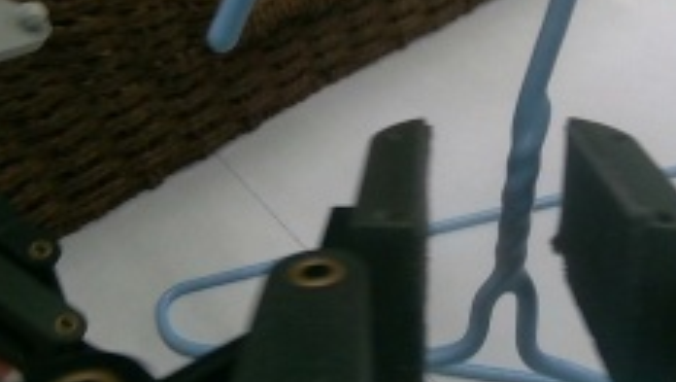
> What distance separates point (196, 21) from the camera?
27.3 cm.
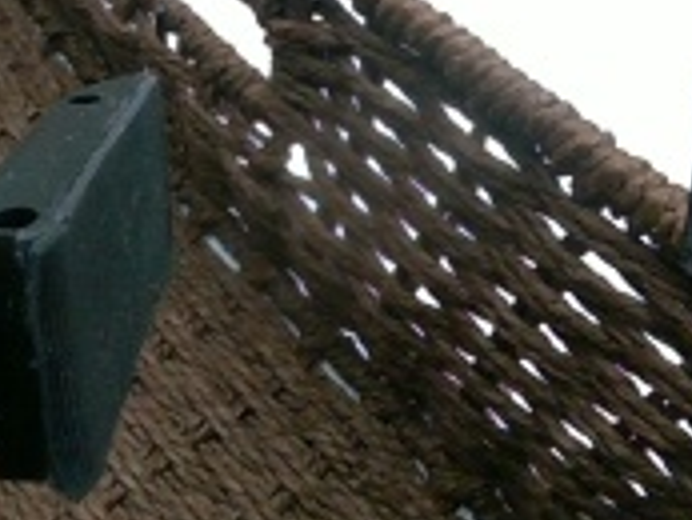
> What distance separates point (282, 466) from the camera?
22.0 cm.
